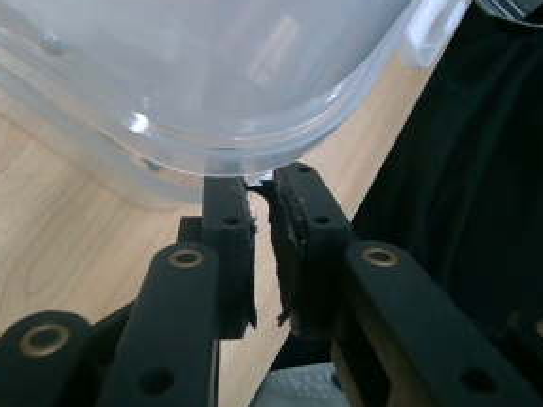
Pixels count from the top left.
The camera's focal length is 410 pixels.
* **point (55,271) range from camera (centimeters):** 19.4
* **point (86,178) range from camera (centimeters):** 20.3
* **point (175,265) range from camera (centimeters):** 7.3
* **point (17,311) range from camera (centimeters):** 18.6
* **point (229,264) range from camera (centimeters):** 8.5
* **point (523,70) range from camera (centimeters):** 31.3
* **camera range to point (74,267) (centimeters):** 19.7
